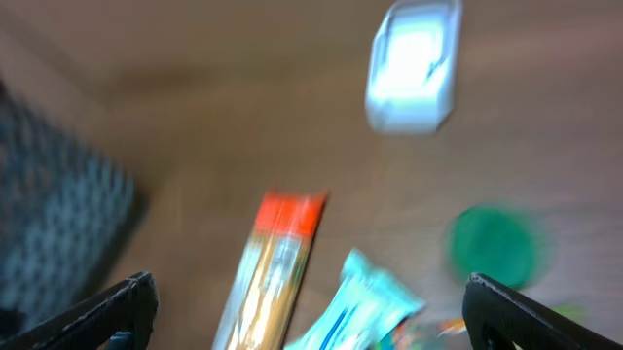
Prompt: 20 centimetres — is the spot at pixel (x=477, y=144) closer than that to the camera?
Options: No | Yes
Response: No

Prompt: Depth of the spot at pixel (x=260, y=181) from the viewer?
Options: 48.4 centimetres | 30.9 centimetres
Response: 48.4 centimetres

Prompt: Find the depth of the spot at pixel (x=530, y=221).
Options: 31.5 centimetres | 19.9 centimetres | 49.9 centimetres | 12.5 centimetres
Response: 31.5 centimetres

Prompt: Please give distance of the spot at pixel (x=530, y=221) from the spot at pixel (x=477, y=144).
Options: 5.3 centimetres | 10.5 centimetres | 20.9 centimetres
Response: 10.5 centimetres

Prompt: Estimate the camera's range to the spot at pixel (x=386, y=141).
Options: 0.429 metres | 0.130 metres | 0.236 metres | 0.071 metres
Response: 0.429 metres

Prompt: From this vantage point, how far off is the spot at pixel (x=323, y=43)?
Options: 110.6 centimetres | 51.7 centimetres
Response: 51.7 centimetres

